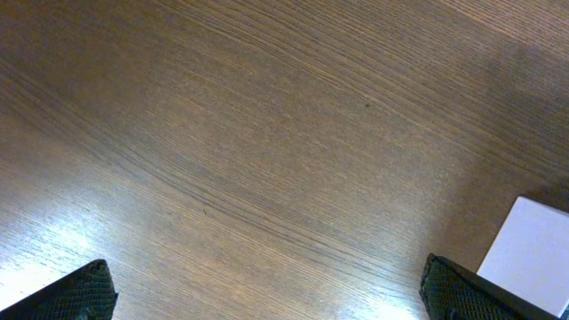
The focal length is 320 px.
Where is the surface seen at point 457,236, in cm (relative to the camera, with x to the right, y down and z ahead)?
(17.4, 7.7, 33.0)

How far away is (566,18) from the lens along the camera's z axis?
0.954ft

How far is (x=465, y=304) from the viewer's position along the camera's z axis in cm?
7.7

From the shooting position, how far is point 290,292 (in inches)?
13.78

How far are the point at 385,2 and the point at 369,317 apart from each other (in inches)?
12.51

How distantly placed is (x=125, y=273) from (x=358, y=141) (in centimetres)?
29.4

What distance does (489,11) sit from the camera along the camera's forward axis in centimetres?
29.3

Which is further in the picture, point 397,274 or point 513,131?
point 397,274

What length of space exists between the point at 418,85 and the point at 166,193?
0.894ft

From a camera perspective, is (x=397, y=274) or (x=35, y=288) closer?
(x=397, y=274)

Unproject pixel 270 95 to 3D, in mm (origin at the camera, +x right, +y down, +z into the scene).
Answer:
(-14, -63, 315)

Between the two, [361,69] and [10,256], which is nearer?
[361,69]

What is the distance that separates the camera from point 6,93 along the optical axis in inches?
12.90

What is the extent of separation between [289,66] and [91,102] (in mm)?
207

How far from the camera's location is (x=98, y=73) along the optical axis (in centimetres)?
31.9

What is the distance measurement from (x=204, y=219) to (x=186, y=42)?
7.10 inches

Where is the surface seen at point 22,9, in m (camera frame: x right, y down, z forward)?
(-0.263, -0.151, 0.312)

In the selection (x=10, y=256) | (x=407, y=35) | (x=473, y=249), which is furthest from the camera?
(x=10, y=256)

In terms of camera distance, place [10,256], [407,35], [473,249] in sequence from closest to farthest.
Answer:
[407,35]
[473,249]
[10,256]

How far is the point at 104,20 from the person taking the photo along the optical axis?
0.31m

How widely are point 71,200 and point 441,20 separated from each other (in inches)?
16.41

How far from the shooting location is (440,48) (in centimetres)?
30.0

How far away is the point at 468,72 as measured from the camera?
0.30 metres
